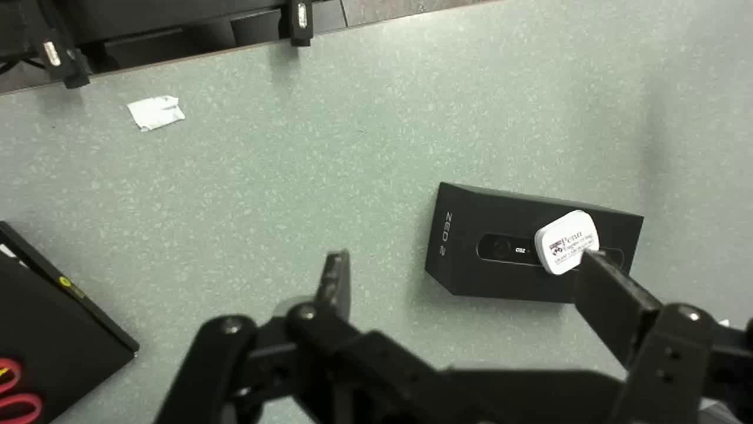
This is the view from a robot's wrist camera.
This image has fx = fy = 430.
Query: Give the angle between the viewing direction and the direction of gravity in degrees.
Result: 18
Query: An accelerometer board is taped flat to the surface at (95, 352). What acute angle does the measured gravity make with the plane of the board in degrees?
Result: 79
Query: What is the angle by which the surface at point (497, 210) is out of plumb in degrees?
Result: 87
